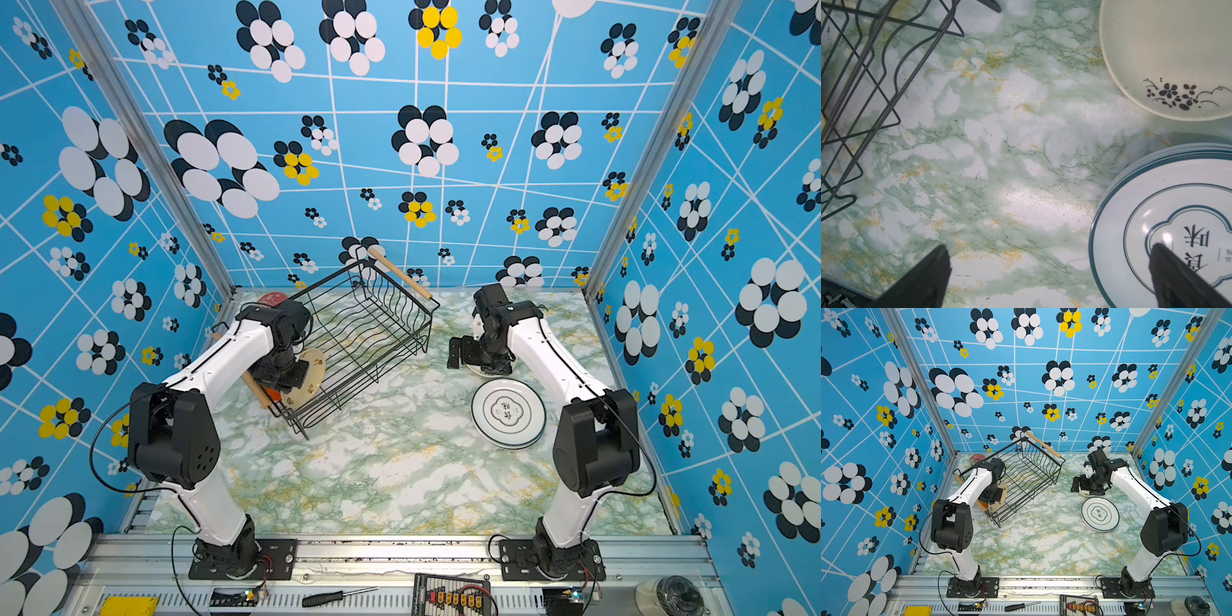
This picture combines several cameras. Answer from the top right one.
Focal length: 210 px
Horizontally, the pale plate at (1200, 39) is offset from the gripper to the right.
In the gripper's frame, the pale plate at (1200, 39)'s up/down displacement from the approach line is 3.1 inches up.
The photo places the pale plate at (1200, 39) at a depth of 6.6 inches.
